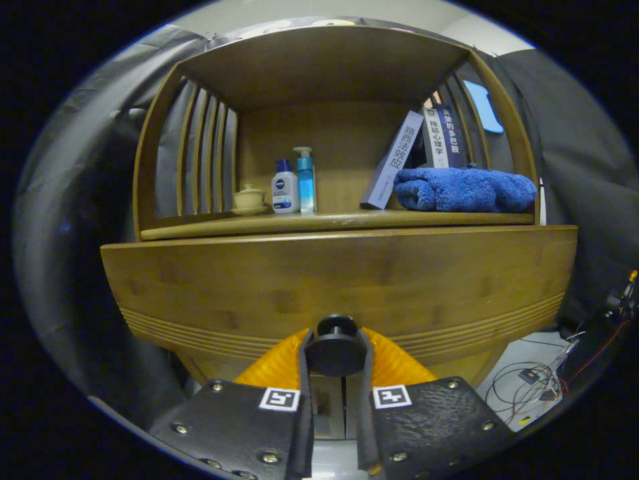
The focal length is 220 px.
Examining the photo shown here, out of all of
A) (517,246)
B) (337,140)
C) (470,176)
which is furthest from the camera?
(337,140)

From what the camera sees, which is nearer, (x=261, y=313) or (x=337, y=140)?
(x=261, y=313)

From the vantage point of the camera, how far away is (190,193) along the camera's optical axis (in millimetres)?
356

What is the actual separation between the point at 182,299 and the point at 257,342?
90mm

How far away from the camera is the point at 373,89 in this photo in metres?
0.43

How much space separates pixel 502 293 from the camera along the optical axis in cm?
15.1

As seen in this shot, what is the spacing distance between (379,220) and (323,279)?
74mm

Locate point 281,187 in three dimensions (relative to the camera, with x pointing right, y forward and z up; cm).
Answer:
(-8.5, 46.3, 13.2)

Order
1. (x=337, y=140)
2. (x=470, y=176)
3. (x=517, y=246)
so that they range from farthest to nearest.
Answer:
(x=337, y=140), (x=470, y=176), (x=517, y=246)

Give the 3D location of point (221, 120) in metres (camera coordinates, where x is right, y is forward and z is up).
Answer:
(-0.251, 0.428, 0.344)

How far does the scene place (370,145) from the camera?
52.0 cm

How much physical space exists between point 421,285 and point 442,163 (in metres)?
0.33

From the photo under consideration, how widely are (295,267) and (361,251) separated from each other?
0.05 m

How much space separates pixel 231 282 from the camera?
0.563 ft

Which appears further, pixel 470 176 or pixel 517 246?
pixel 470 176

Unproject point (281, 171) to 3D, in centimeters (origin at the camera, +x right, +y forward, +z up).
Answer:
(-8.7, 46.1, 17.6)

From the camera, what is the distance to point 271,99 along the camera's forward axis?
462 mm

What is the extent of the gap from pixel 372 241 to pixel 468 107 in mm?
399

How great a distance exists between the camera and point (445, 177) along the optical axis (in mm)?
197

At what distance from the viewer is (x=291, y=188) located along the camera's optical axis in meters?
0.46

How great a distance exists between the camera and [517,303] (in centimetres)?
15.0

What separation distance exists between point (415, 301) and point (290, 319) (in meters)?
0.10
